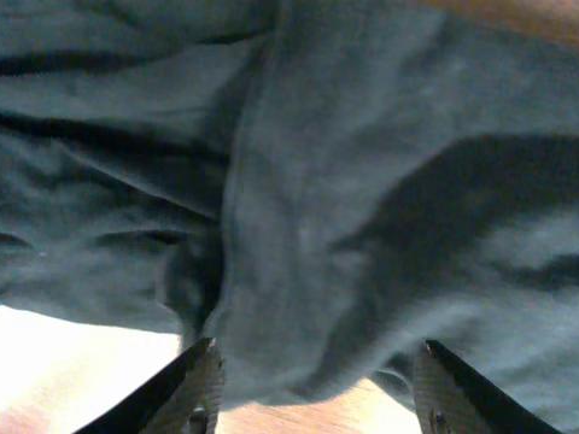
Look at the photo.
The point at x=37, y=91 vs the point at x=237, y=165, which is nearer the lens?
the point at x=237, y=165
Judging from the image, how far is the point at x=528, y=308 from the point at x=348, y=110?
9.2 cm
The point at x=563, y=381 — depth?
14.1 cm
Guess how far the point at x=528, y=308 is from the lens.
12.2 cm
